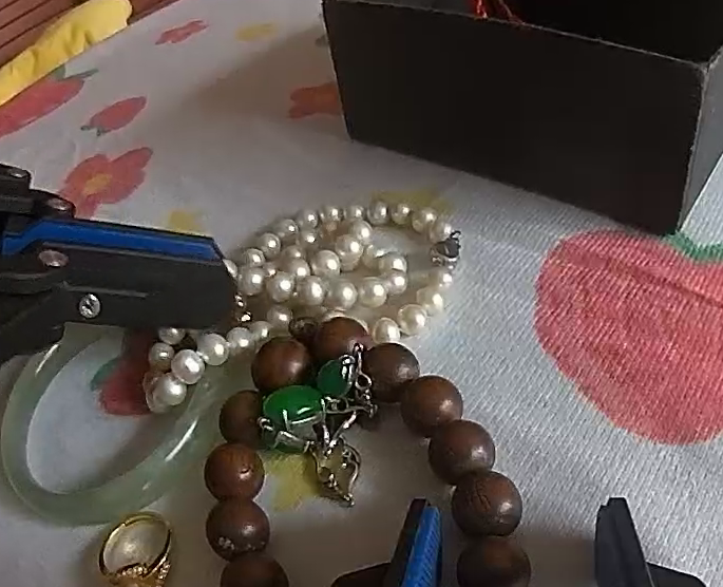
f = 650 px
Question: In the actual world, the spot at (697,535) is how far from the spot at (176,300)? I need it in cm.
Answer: 12.7 centimeters

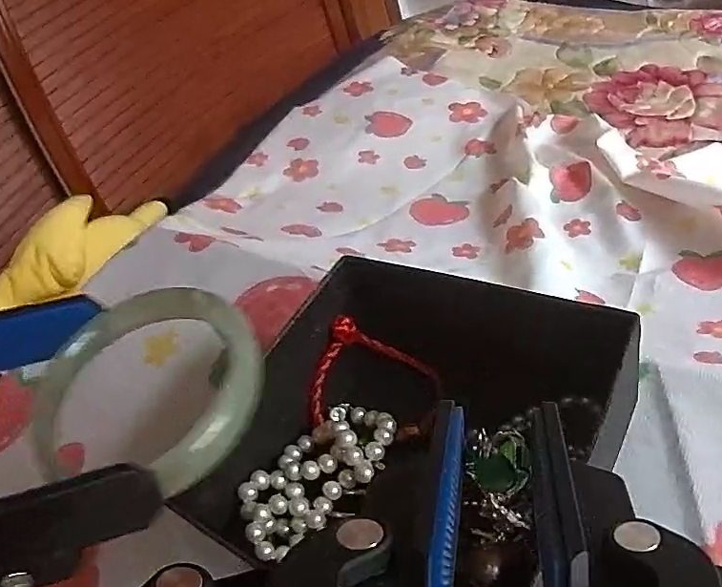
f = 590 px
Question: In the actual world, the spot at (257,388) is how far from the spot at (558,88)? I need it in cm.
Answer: 97.3 centimeters

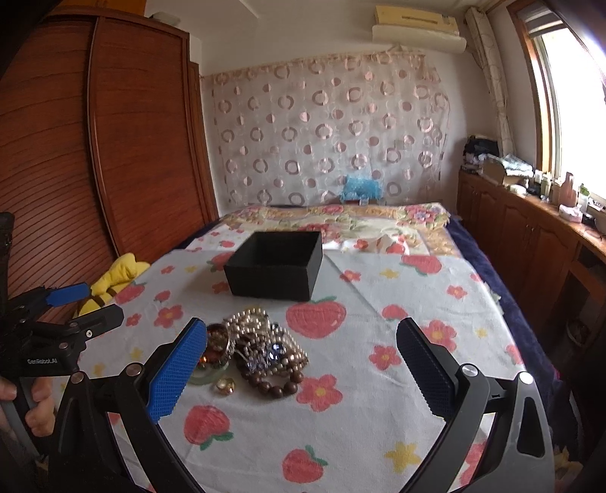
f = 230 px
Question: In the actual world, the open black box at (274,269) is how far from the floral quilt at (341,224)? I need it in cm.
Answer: 105.0 centimeters

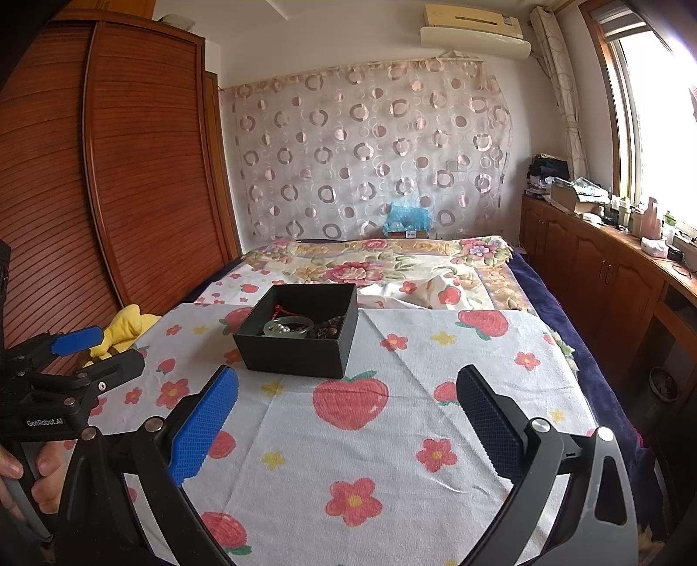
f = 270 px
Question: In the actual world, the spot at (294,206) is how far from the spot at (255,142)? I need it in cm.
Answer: 68.6 centimeters

